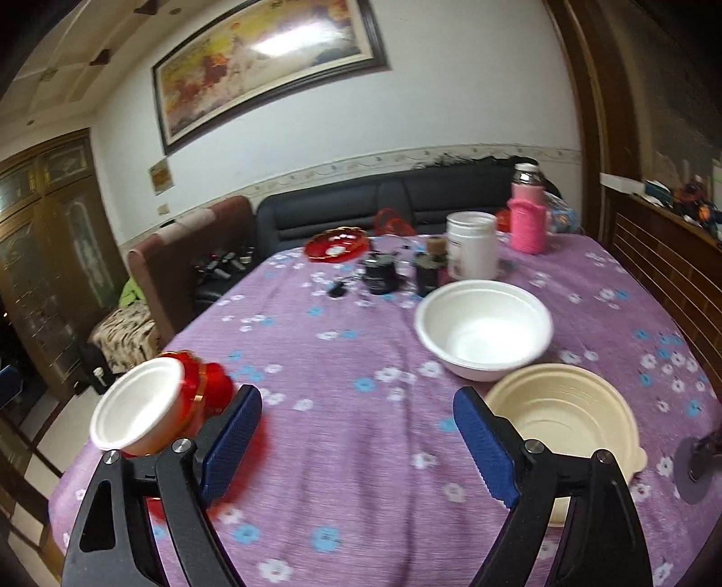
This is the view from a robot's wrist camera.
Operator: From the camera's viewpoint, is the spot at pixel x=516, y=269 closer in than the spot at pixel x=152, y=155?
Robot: Yes
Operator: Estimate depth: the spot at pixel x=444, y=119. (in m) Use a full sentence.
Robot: The spot at pixel x=444, y=119 has a depth from the camera of 1.300 metres.
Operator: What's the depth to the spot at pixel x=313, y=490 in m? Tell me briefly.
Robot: The spot at pixel x=313, y=490 sits 0.201 metres from the camera.
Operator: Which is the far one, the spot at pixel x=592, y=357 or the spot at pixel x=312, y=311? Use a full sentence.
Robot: Of the spot at pixel x=592, y=357 and the spot at pixel x=312, y=311, the one with the larger depth is the spot at pixel x=312, y=311.
